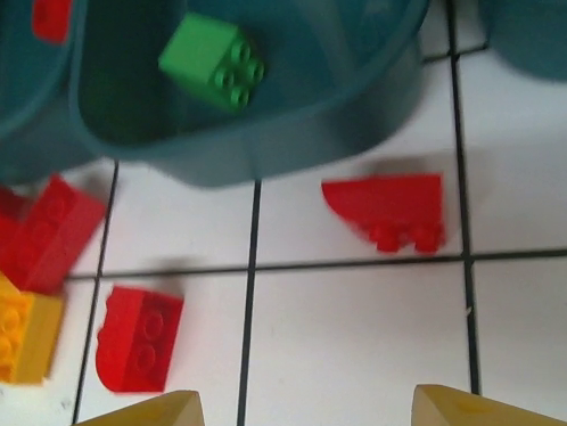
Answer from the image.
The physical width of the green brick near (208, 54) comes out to 5.0 centimetres.
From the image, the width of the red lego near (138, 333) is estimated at 3.6 centimetres.
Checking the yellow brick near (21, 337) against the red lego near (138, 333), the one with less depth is the red lego.
